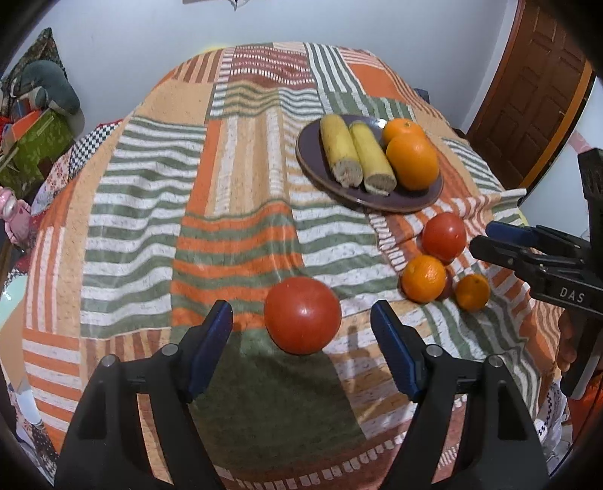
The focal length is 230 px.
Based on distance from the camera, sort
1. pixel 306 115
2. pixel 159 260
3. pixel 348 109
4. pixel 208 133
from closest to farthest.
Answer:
pixel 159 260
pixel 208 133
pixel 306 115
pixel 348 109

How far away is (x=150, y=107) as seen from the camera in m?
0.251

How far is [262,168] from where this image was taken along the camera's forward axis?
23.5cm

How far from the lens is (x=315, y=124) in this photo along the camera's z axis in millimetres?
291

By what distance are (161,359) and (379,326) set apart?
0.091m

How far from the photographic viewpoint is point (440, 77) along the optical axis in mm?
1191

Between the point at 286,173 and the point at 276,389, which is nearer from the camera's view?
the point at 276,389

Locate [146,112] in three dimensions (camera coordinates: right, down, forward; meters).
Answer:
(-0.231, -0.194, 0.244)

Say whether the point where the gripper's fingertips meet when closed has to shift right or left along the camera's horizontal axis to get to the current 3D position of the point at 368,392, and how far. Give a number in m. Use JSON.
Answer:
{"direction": "right", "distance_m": 0.042}

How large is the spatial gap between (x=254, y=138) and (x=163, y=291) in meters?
0.226

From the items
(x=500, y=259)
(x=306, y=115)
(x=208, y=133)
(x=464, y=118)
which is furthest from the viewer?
(x=464, y=118)

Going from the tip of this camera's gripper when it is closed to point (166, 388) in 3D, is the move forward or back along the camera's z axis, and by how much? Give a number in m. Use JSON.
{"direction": "back", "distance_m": 0.079}

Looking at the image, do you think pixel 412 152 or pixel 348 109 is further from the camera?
pixel 348 109

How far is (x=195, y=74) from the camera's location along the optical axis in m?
0.319

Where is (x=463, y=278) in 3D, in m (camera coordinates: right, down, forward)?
(0.145, 0.031, 0.171)

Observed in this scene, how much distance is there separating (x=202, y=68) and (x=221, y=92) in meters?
0.101

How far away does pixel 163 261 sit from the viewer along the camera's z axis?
16.2 cm

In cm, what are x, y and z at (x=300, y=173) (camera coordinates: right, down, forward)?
(-0.3, -7.6, 24.7)

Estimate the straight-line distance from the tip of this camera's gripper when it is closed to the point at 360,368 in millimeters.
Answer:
58

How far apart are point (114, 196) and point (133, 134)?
4.12 inches

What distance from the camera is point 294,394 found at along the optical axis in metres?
0.122

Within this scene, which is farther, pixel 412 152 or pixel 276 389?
pixel 412 152

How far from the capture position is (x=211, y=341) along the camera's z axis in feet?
0.270

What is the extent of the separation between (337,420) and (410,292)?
0.108 meters

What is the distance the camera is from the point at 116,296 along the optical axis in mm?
156

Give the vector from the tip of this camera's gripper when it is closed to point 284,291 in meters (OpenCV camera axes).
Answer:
(-0.011, -0.006, 0.007)

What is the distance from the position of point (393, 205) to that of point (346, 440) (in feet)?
0.691
